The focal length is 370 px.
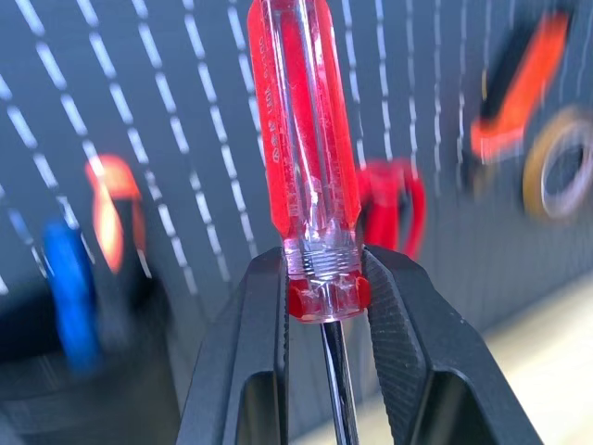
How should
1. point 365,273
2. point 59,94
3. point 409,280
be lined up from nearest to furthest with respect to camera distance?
point 409,280 → point 365,273 → point 59,94

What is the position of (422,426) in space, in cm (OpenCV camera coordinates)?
(2.2, 3.6, 6.4)

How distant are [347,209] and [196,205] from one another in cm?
14.3

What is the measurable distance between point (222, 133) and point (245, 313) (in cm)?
16.3

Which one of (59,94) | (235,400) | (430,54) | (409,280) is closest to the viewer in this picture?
(235,400)

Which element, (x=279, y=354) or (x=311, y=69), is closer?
(x=279, y=354)

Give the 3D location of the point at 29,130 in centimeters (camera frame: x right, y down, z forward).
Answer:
(-13.3, -4.6, 17.9)

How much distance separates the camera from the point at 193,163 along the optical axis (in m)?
0.213

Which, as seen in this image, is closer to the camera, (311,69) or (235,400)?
(235,400)

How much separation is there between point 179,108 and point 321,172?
133 mm

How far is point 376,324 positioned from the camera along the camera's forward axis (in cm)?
8.8

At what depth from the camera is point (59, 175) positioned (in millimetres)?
190

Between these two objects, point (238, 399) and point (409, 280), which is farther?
point (409, 280)

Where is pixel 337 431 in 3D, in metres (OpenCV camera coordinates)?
(0.011, 0.059, 0.102)

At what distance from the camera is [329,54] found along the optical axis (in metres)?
0.102

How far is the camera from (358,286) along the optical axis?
0.310 ft

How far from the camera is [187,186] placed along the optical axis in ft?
0.708

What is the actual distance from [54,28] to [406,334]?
202 mm

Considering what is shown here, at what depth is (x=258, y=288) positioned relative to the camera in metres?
0.076

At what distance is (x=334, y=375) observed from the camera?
4.05 inches

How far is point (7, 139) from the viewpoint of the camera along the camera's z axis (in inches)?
6.97

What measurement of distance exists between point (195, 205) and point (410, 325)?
17.8cm

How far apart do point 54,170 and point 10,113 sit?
0.103 feet
